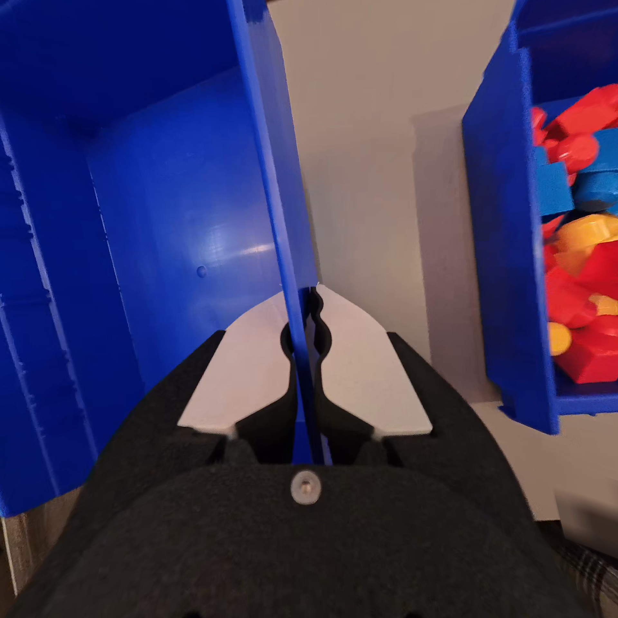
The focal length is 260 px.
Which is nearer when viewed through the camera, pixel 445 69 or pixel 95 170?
pixel 95 170

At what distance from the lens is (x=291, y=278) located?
9.0cm

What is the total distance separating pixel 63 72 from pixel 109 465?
0.242 metres

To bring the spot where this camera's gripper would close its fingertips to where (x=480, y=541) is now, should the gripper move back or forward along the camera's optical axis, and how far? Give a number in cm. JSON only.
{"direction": "back", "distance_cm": 10.0}

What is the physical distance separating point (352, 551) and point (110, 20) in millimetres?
249

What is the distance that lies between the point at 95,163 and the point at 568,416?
493mm

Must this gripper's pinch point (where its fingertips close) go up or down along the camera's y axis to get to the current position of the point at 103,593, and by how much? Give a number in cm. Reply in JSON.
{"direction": "down", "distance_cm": 5.1}

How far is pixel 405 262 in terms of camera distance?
271 millimetres

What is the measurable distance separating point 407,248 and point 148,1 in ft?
0.819

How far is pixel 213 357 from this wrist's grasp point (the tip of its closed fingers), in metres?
0.072

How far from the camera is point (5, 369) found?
0.163m

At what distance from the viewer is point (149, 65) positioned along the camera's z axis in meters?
0.167

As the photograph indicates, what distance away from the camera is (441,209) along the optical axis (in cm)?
26.4

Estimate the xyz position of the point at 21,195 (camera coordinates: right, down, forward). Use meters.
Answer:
(-0.196, -0.078, 0.177)

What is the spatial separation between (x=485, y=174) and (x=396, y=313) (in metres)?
0.144

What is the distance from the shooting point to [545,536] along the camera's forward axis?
1.041 ft

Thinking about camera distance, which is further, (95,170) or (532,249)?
(95,170)

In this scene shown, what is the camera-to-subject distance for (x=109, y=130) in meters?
0.206

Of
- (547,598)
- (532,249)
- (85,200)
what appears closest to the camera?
(547,598)

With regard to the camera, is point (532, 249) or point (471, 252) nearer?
point (532, 249)

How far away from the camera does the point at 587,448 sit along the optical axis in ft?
0.846

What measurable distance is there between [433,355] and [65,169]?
0.363 meters

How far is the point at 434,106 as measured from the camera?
0.261m

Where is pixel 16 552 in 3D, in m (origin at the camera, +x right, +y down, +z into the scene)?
(-1.432, 1.194, 1.271)

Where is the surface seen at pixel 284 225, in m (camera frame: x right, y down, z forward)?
(-0.008, -0.028, 0.086)

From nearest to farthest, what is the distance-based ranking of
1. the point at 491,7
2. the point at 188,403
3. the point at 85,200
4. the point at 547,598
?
the point at 547,598
the point at 188,403
the point at 85,200
the point at 491,7

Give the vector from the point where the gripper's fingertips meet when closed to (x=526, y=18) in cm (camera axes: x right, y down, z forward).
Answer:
(14.5, -18.3, 2.9)
